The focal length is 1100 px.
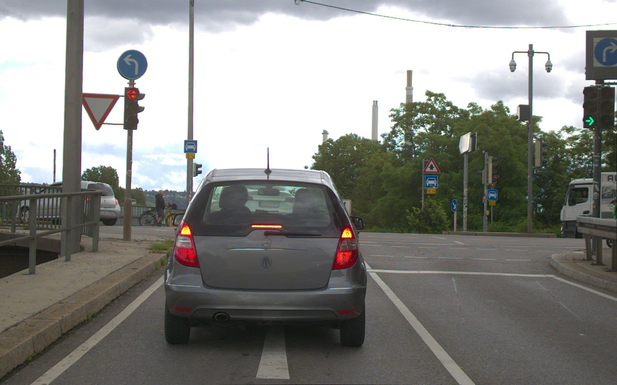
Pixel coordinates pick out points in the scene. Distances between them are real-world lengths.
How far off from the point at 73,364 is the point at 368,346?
8.13 ft

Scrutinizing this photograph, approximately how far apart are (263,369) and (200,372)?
0.51 meters

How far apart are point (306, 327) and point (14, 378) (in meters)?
2.47

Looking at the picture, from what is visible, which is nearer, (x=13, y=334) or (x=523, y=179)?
(x=13, y=334)

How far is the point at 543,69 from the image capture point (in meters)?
36.5

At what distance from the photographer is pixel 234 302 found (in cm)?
893

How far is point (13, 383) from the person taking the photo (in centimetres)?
764

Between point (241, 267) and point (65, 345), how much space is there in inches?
69.1

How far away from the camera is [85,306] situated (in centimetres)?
1074

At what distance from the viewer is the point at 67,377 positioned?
26.5 ft

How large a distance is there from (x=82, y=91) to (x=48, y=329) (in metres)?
10.0

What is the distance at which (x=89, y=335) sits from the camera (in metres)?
10.1

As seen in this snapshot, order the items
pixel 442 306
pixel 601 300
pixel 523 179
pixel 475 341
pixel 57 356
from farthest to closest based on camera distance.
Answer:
pixel 523 179 → pixel 601 300 → pixel 442 306 → pixel 475 341 → pixel 57 356

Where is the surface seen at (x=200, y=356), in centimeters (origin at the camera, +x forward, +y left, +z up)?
(913, 88, -138)

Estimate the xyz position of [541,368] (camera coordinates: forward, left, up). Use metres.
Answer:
(9.01, -1.92, -1.47)

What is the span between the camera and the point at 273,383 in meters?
8.01

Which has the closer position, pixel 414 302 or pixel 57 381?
pixel 57 381

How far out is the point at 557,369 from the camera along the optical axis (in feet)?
29.4

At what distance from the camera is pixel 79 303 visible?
11086 mm

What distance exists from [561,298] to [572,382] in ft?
21.5

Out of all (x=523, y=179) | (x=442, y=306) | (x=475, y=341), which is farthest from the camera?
(x=523, y=179)

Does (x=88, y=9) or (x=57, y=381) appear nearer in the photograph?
(x=57, y=381)

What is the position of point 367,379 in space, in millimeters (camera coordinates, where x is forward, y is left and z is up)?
(8234, -454, -1421)
